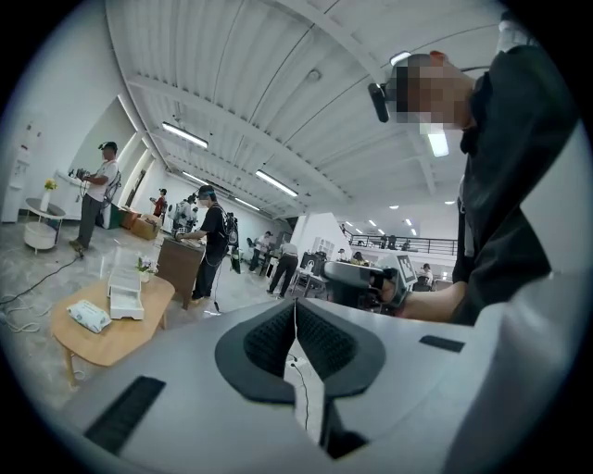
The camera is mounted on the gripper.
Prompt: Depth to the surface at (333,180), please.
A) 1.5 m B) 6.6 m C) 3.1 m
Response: C)

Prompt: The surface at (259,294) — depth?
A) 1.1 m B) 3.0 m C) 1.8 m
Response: B)

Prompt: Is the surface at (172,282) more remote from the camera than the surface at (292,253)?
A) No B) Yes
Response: A)

